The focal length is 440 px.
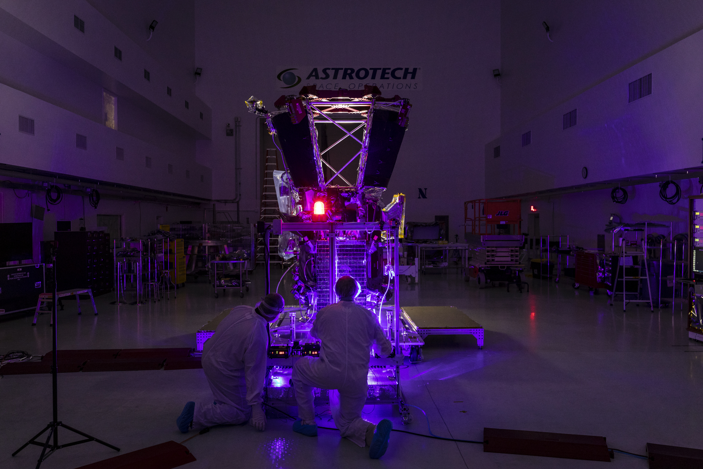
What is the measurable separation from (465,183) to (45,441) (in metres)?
17.7

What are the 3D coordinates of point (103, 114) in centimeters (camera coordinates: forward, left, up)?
(1212, 689, 335)

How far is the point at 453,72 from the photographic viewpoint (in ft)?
61.7

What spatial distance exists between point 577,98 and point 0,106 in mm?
13175

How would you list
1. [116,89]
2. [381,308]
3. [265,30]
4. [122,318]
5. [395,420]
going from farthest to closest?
[265,30] > [116,89] > [122,318] > [381,308] > [395,420]

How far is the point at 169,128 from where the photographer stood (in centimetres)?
1608

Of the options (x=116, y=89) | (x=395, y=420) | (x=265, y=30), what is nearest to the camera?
(x=395, y=420)

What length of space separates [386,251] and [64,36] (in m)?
8.59

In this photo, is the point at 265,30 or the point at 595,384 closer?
the point at 595,384

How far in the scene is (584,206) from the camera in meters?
13.5

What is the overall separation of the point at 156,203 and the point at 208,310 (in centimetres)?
813

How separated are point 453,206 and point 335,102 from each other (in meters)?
15.1

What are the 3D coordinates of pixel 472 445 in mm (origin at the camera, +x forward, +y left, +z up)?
(3402, -943, -1647)

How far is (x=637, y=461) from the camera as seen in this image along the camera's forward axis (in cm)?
318

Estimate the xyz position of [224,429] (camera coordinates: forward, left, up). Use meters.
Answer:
(3.68, 1.07, -1.65)

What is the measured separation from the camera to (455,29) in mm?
18641

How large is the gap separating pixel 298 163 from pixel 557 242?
12.3 m

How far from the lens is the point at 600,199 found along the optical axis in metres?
12.8

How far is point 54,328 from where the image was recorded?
3.19m

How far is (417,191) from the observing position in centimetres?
1900

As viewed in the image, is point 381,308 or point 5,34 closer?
point 381,308

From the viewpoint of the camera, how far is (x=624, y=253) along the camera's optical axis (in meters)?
8.74

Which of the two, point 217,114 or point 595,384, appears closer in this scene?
point 595,384
